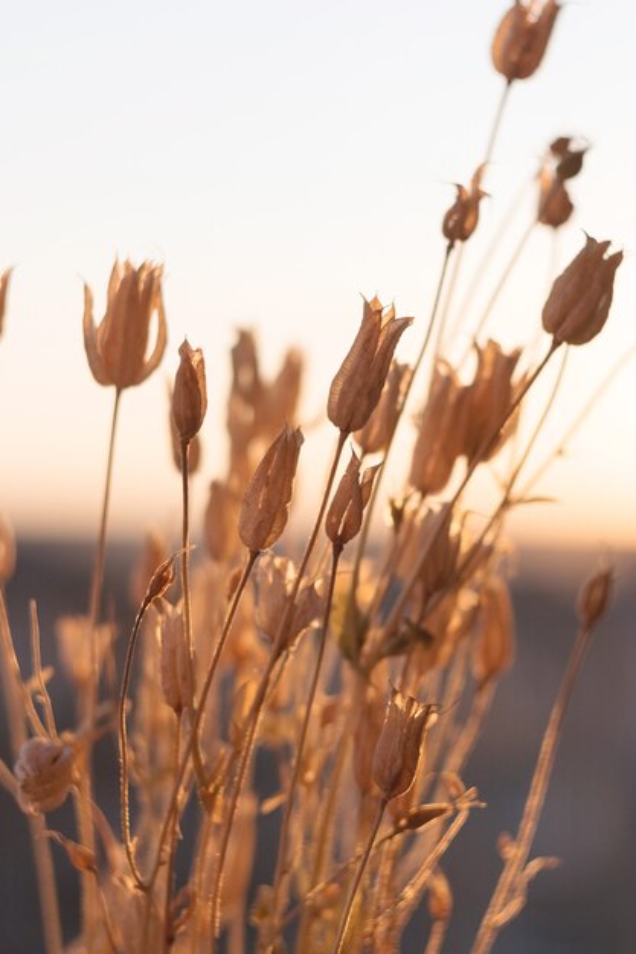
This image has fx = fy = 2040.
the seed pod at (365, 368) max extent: 21 millimetres
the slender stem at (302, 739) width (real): 1 millimetre
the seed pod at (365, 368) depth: 314 millimetres
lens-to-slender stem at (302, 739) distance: 329 millimetres
